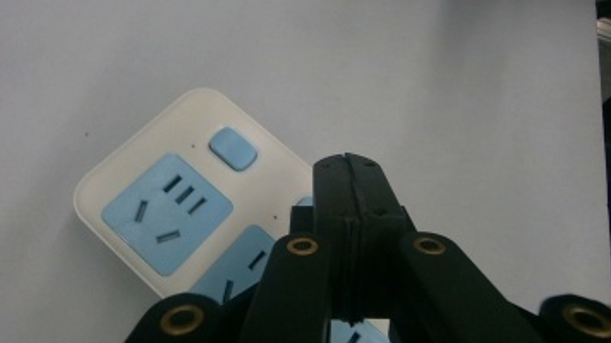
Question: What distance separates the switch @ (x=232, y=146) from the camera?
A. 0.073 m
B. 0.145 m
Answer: B. 0.145 m

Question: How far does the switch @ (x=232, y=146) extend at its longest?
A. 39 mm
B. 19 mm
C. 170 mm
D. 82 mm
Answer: B. 19 mm

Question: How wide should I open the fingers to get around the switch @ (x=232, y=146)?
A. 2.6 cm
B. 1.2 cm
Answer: B. 1.2 cm

